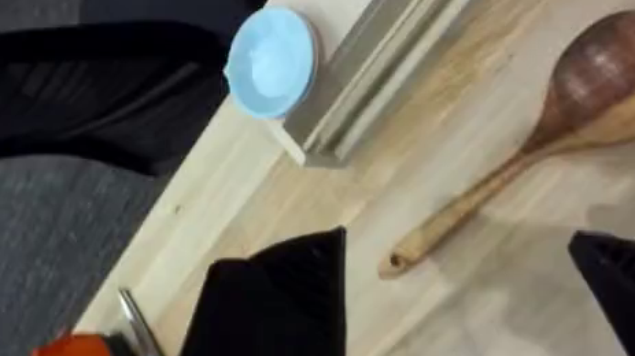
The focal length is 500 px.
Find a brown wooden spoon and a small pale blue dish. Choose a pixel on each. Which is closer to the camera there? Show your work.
Brown wooden spoon: at (623, 73), depth ≈ 28.9 cm
Small pale blue dish: at (273, 55), depth ≈ 36.1 cm
Depths: 28.9 < 36.1
Closer: brown wooden spoon
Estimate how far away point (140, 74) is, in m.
0.826
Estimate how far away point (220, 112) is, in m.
0.480
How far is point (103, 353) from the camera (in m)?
0.526
